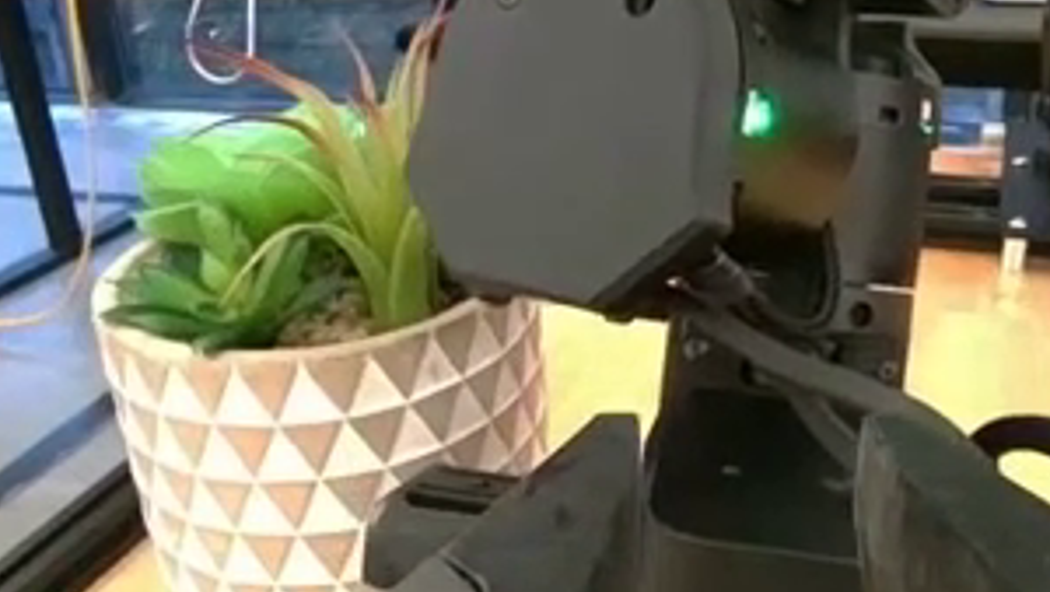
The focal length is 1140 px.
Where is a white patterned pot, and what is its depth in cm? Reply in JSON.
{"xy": [274, 436], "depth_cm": 29.9}
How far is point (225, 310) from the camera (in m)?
0.306
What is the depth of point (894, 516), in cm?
9.2
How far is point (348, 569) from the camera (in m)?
0.322
